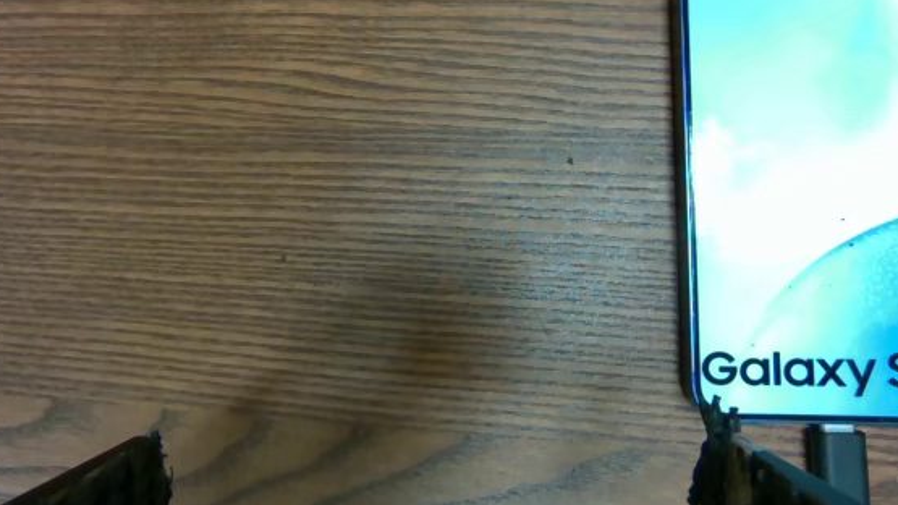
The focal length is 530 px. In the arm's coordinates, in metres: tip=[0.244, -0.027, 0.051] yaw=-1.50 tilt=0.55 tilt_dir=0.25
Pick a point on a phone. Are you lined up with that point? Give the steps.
Phone: at (803, 73)
Where the gripper would land: (437, 414)
Error right in the image ≈ 0.101 m
Error up in the image ≈ 0.096 m
Image right, in the arm's axes = (cos(yaw), sin(yaw)) = (cos(-1.50), sin(-1.50)) = (0.071, -0.997)
Image up, in the arm's axes = (-sin(yaw), cos(yaw)) = (0.997, 0.071)
Move = error right × image right + error up × image up = 0.101 × (0.071, -0.997) + 0.096 × (0.997, 0.071) = (0.103, -0.094) m
Target = tip + move = (0.244, -0.027) + (0.103, -0.094) = (0.347, -0.121) m
Length of the move = √(0.103² + (-0.094)²) = 0.139 m
Lined up (within 0.02 m)? 0.139 ≥ 0.02, so no
